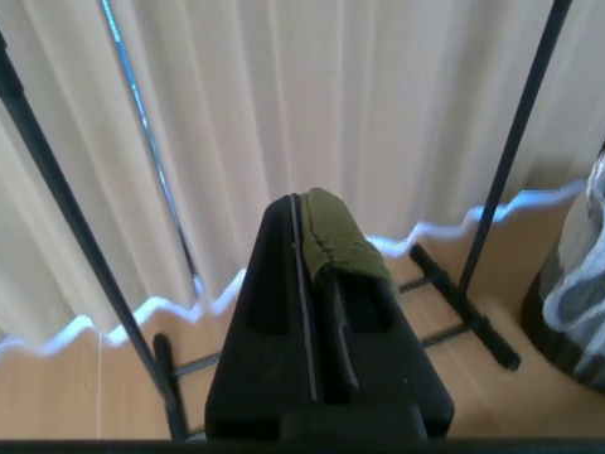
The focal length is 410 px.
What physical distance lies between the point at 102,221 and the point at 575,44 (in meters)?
1.155

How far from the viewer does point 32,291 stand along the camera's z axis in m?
0.957

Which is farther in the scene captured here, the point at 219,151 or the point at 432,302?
the point at 432,302

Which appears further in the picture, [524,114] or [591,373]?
[591,373]

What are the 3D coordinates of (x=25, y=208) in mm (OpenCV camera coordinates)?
(-566, -38, 795)

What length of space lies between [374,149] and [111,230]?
65.9 centimetres

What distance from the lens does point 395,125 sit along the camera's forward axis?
972 millimetres

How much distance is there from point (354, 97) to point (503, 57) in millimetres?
339

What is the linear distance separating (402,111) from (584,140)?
641mm

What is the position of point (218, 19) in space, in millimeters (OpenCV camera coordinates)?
(-142, -349, 677)

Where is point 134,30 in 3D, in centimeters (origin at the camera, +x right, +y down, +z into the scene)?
(-26.3, -30.6, 61.9)

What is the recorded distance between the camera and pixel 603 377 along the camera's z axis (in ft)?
2.958

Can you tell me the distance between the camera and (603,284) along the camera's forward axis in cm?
61.4

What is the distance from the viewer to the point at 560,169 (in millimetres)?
1287

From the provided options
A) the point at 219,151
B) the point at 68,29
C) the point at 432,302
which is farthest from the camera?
the point at 432,302

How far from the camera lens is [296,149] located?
0.943 metres

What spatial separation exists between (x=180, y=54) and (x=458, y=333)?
88.6 cm

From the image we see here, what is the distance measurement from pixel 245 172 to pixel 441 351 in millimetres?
635

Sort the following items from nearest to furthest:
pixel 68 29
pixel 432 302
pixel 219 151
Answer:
pixel 68 29, pixel 219 151, pixel 432 302

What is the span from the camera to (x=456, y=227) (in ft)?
4.176

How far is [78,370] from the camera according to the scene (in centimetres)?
102.6

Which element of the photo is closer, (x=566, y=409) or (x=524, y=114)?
(x=524, y=114)

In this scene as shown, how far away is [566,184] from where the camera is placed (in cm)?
134.5
